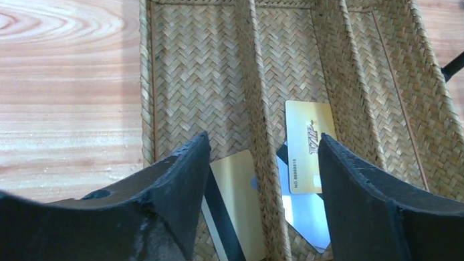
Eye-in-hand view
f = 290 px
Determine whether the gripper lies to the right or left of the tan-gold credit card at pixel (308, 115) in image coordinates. left
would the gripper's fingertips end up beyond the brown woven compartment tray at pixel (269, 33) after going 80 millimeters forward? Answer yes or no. no
